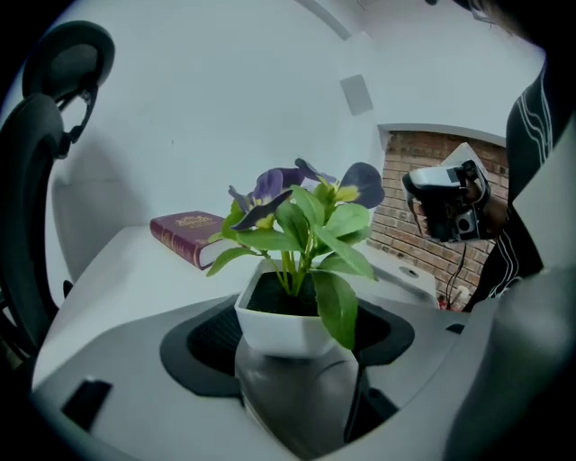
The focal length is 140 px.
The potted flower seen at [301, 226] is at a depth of ten centimetres.
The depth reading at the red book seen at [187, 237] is twenty-one centimetres.
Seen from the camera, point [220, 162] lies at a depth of thirty-eight centimetres.
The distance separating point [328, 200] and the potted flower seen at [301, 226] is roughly three centimetres.
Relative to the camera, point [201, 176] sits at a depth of thirty-six centimetres.
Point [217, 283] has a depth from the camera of eighteen centimetres.
